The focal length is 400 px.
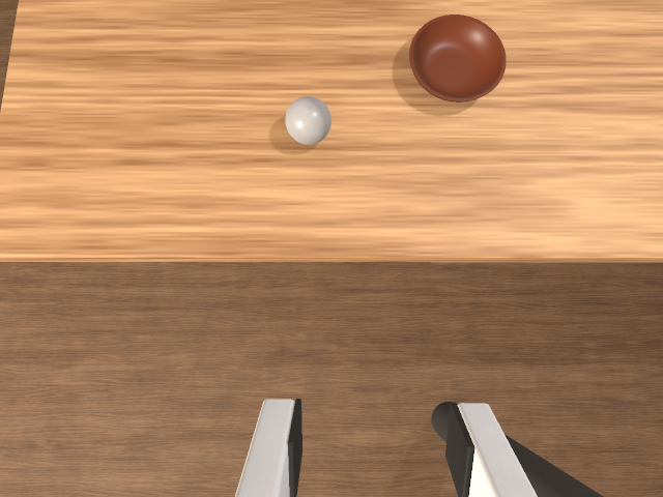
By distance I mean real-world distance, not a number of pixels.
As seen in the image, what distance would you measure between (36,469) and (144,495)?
276 mm

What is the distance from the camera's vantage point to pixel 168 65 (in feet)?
1.233

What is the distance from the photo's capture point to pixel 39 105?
36.7cm

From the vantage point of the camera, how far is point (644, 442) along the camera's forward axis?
100.9 centimetres

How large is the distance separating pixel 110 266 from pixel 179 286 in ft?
0.648

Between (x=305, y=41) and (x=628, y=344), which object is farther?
(x=628, y=344)

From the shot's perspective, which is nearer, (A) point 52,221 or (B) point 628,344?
(A) point 52,221

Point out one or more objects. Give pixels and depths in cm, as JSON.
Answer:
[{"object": "ball", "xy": [308, 120], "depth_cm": 32.6}, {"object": "bowl", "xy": [457, 58], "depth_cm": 37.5}]

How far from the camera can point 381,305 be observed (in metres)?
1.066

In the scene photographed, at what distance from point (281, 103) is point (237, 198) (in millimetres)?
99

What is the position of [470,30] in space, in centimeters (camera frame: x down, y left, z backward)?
(-20.1, -12.9, -36.9)

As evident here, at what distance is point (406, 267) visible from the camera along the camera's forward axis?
1085 millimetres

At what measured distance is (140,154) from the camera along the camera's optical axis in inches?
14.15

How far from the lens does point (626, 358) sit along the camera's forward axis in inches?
41.19

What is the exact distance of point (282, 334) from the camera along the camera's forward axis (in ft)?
3.445

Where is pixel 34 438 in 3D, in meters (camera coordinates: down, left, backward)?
(0.475, 0.742, -0.999)

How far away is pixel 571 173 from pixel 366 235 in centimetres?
19.4

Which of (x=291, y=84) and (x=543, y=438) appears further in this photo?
(x=543, y=438)
